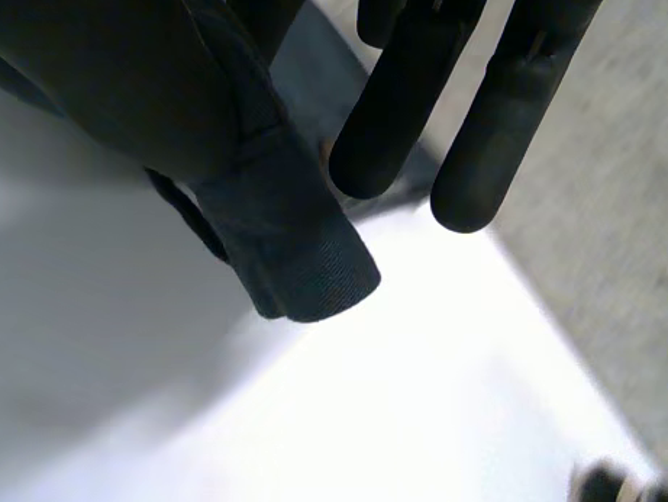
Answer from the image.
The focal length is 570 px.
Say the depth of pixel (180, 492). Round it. Maybe 17 centimeters.
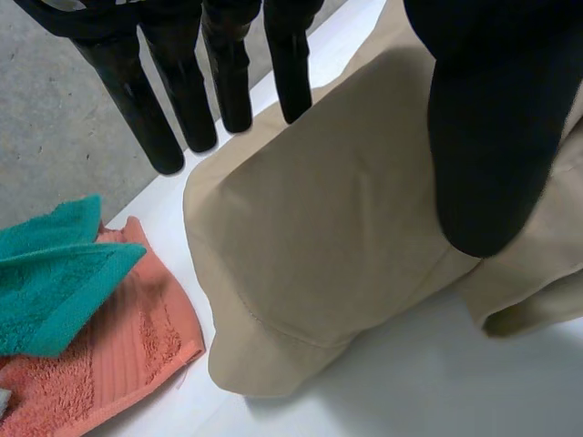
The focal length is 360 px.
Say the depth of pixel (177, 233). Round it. Maybe 36 centimeters.
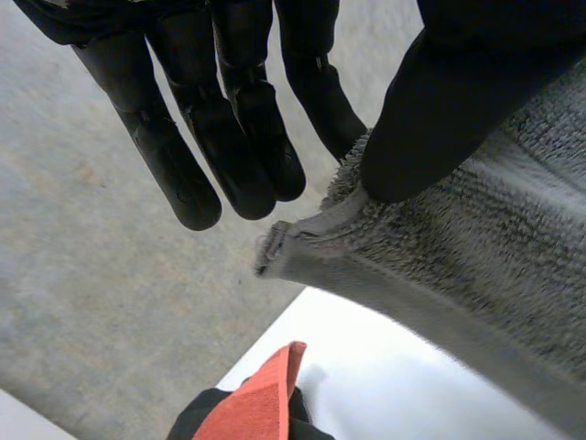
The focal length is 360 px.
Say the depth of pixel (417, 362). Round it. Maybe 35 centimeters.
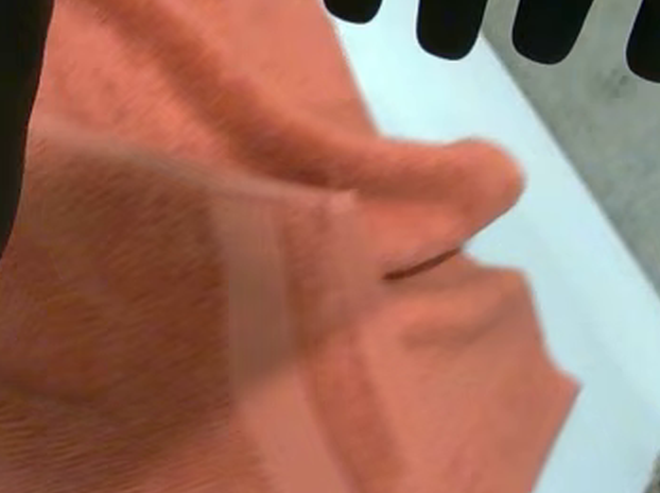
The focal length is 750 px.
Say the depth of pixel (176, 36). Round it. Maybe 32 centimeters.
